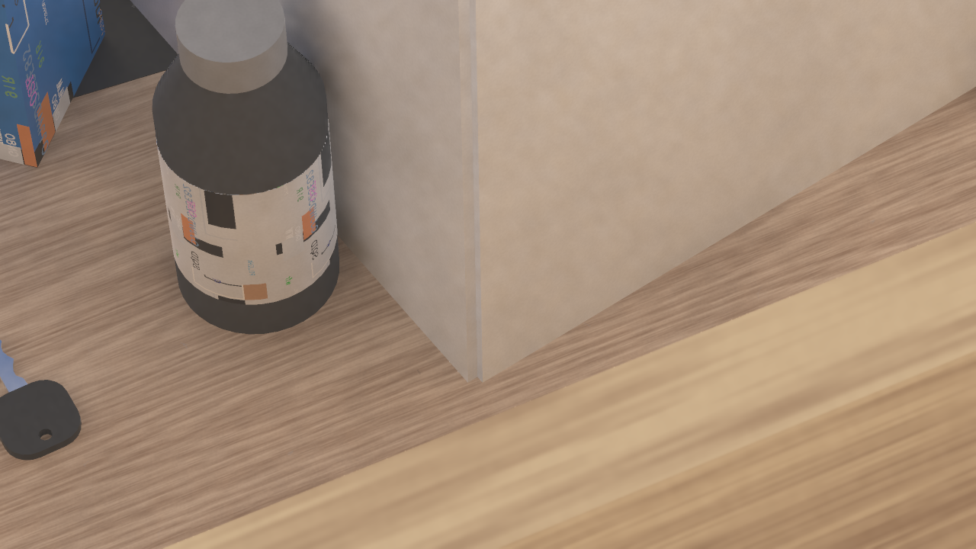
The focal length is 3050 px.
The key at pixel x=34, y=414 appears at a camera distance of 89.0 cm.
In the comparison between the bottle at pixel x=246, y=168 and pixel x=820, y=403, the closer to the camera is pixel x=820, y=403.
In camera coordinates, pixel x=218, y=238 has a depth of 87.4 cm.
